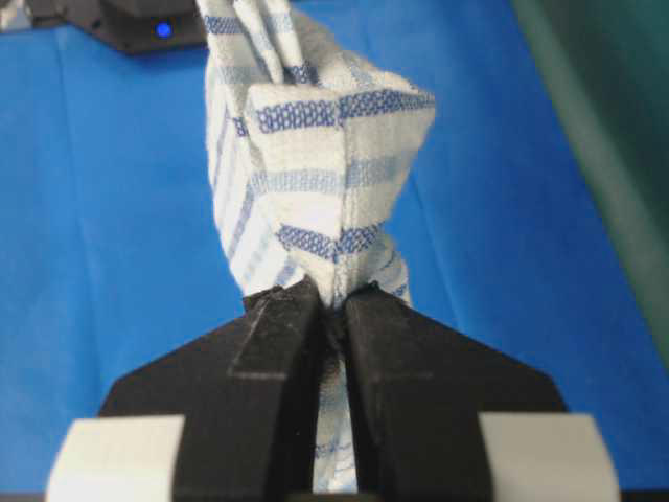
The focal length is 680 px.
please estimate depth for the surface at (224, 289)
20.9 inches
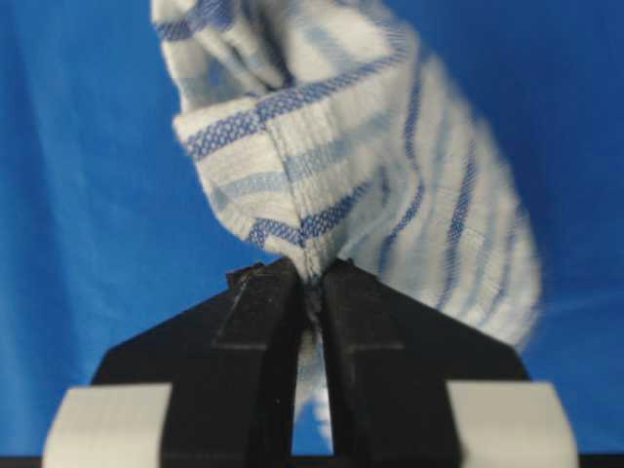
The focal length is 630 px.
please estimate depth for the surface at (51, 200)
11.4 inches
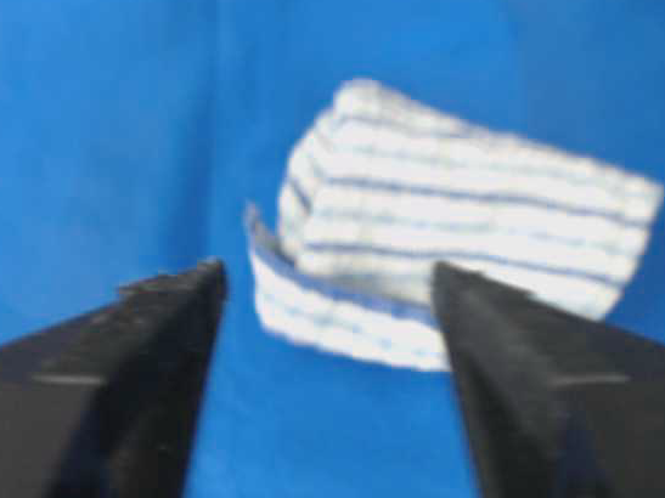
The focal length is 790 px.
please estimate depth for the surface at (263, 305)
13.0 inches
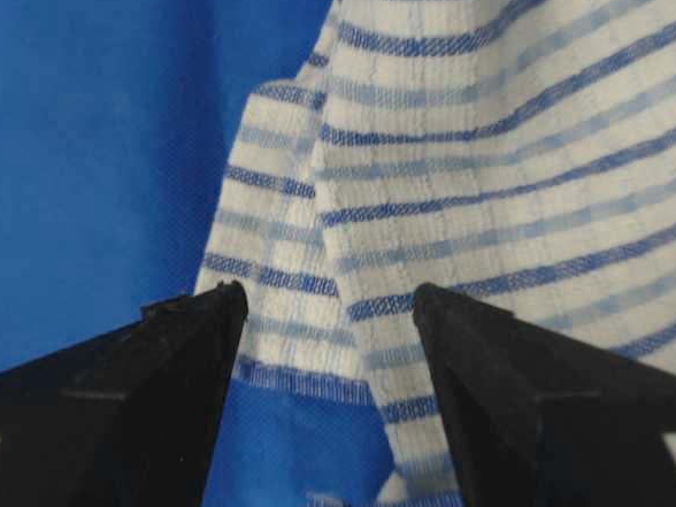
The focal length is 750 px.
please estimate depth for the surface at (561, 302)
8.0 inches
